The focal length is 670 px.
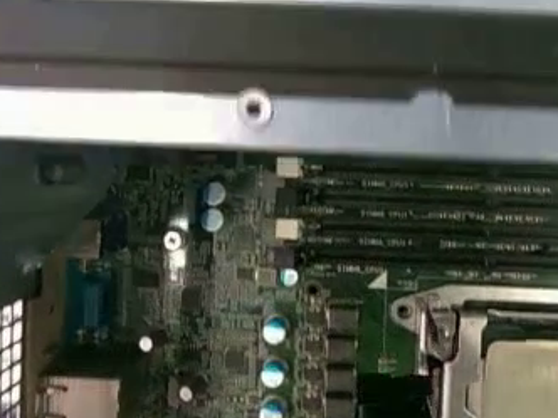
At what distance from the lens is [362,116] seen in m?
0.085

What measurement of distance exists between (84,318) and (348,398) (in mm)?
94

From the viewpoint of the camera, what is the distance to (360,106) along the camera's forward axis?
85 mm

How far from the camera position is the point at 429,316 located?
0.759ft

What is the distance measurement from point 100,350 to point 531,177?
160 mm

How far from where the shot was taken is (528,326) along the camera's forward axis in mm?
226

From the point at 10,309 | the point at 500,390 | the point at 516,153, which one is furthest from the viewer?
the point at 500,390

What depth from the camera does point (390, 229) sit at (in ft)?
0.762

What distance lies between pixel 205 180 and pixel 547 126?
16.8cm

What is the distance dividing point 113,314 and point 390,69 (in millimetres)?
185

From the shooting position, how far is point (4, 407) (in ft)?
0.674

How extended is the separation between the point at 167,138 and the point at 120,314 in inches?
6.66

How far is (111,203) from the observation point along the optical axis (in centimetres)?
24.2

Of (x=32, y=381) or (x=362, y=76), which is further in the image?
(x=32, y=381)

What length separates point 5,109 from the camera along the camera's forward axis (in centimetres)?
9.0

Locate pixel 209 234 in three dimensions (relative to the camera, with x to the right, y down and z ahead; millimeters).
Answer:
(-24, 8, 241)

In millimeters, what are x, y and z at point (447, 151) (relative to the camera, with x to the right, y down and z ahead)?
(22, -7, 84)

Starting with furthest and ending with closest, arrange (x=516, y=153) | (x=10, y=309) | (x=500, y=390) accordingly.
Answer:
(x=500, y=390) > (x=10, y=309) > (x=516, y=153)

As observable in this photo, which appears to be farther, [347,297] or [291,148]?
[347,297]

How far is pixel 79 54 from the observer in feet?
0.287

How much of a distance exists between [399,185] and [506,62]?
0.150 meters

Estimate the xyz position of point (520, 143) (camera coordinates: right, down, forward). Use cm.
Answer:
(3.1, -0.8, 8.3)

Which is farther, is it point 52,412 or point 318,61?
point 52,412
